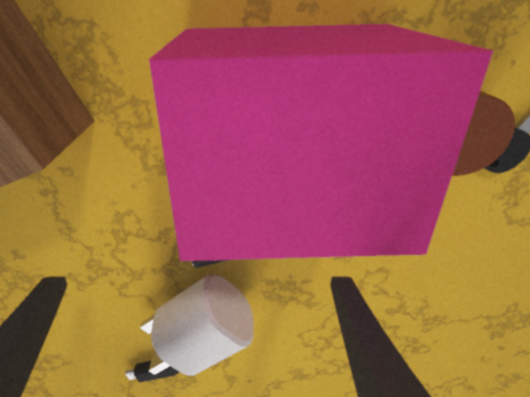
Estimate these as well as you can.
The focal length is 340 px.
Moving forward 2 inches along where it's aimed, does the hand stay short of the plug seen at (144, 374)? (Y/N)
N
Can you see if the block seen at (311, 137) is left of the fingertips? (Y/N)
N
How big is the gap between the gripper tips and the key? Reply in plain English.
approx 5.6 inches
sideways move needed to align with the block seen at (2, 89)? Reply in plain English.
Approximately 2.1 inches to the left.
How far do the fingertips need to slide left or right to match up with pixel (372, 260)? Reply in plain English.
3.3 inches to the right, approximately.
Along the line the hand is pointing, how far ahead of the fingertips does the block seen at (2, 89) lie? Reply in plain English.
Still 0.6 inches.
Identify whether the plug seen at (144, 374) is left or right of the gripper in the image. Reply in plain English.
I'm going with left.
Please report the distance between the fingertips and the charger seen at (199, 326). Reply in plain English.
Around 1.9 inches to the charger seen at (199, 326).
